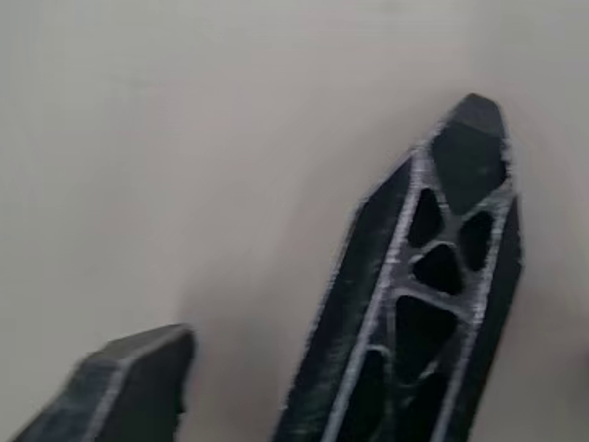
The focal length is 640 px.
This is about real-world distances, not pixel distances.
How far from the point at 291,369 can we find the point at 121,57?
0.199 ft

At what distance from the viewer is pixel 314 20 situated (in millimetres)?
114

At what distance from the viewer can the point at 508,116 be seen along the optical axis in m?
0.106

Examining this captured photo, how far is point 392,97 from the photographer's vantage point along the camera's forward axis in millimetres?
109

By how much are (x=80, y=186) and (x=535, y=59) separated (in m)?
0.079

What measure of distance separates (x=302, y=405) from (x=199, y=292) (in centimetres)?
3.0

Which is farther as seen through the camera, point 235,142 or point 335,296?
point 235,142

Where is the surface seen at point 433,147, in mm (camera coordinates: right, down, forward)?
(20, -10, 92)

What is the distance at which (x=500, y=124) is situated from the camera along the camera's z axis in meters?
0.097

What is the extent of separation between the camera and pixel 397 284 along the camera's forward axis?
0.084 meters

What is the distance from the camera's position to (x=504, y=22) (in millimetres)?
111

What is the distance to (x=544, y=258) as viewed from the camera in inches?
3.91

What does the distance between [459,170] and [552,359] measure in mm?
33

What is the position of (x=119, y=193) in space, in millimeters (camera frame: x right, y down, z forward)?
(-28, -4, 110)

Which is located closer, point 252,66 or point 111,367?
point 111,367

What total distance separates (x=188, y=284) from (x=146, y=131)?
0.089 feet

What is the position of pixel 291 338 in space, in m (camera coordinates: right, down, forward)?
(0.000, 0.019, 0.100)

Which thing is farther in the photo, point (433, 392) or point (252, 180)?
point (252, 180)

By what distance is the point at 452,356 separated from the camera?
82 mm

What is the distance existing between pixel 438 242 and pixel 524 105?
3.5 centimetres

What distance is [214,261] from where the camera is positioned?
0.105 meters
